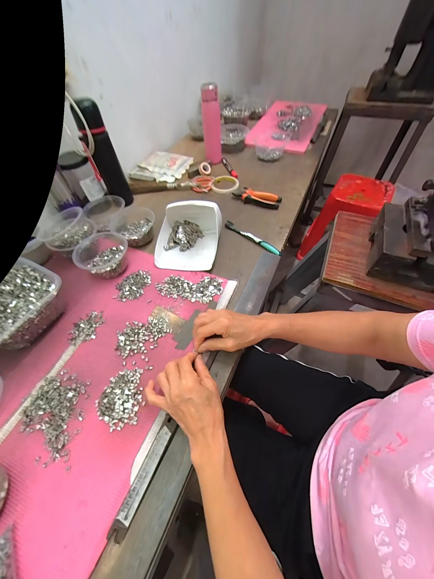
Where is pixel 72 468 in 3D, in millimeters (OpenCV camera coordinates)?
(-207, 256, 307)

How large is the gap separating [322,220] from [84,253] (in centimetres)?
120.9

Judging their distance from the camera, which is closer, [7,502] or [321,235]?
[7,502]

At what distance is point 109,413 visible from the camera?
0.341 meters

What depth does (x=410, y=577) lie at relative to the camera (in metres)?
0.162

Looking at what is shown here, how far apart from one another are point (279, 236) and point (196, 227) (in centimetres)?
22.7

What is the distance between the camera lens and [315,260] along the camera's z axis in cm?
86.7

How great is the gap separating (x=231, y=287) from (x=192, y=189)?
16.82 inches

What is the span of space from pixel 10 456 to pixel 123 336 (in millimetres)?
221

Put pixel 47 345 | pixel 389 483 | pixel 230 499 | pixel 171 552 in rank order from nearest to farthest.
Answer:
pixel 389 483
pixel 230 499
pixel 47 345
pixel 171 552

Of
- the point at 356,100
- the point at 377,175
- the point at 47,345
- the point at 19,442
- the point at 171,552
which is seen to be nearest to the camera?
the point at 19,442

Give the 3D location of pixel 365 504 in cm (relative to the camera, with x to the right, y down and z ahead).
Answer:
(15.7, 22.8, 22.7)

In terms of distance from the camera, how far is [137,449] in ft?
1.037

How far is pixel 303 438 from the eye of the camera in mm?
486

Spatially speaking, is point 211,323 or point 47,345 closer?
point 211,323

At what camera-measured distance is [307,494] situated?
0.373 metres

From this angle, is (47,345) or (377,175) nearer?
(47,345)

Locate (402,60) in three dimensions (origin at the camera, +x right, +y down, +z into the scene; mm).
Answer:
(876, -1077, 1011)

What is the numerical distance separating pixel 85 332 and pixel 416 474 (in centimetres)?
50.2

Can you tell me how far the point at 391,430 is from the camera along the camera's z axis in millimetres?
254

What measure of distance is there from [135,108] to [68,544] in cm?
107.7

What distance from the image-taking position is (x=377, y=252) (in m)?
0.497

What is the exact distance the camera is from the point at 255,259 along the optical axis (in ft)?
1.734
